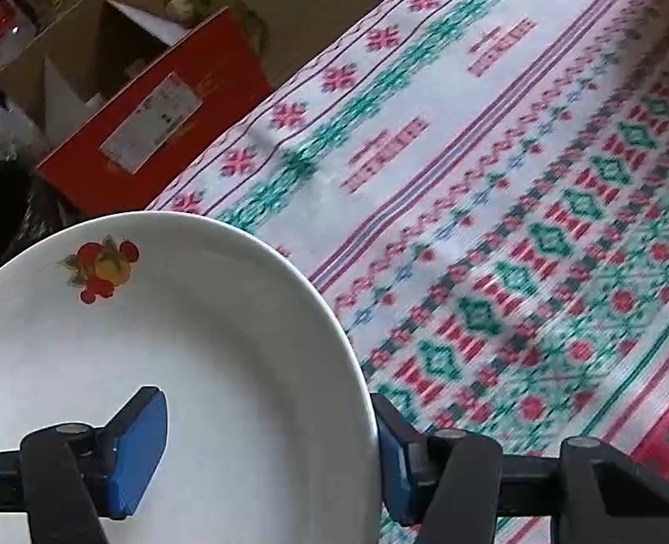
the surface at column 71, row 37/the surface at column 522, row 138 farther from lens ... The surface at column 71, row 37.
the surface at column 550, row 157/the surface at column 303, row 149 farther from lens ... The surface at column 303, row 149.
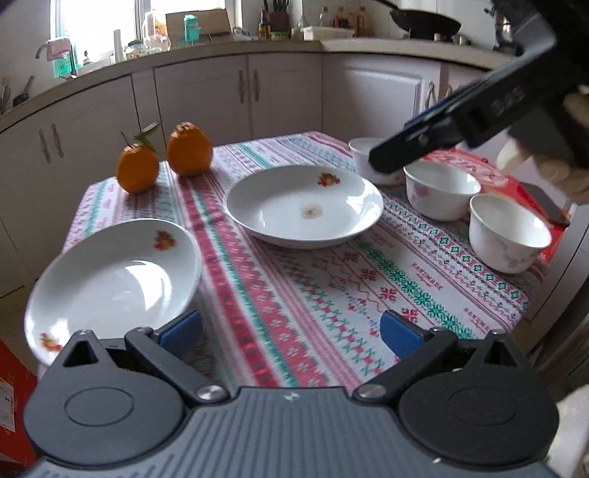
the surface at column 485, row 167/the surface at column 290, row 184 farther from lens ... The surface at column 485, row 167.
the surface at column 487, row 135/the surface at column 161, row 150 farther from lens ... The surface at column 161, row 150.
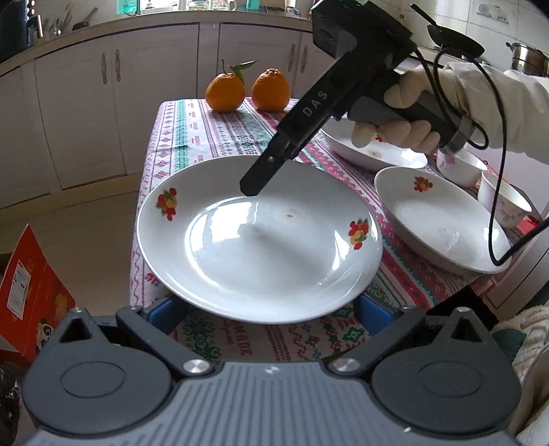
the surface at column 239, row 17/the surface at column 428, row 248 farther from lens ... The surface at column 239, row 17.
the surface at column 138, row 175/the surface at column 302, row 260 farther from lens ... The surface at column 138, row 175.
